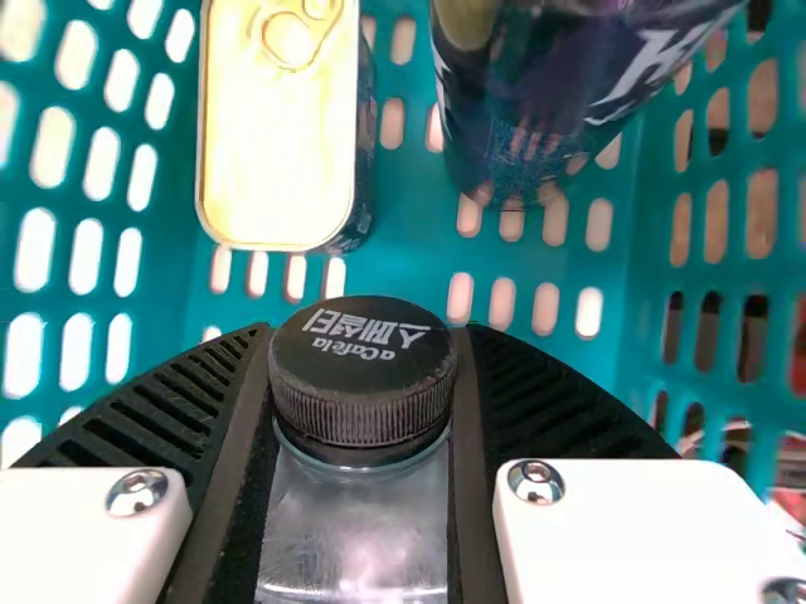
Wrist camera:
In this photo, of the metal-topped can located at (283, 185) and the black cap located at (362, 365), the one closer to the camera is the black cap.
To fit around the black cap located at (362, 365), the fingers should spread 3.6 cm.
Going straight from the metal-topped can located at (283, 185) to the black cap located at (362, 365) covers 9.2 cm.
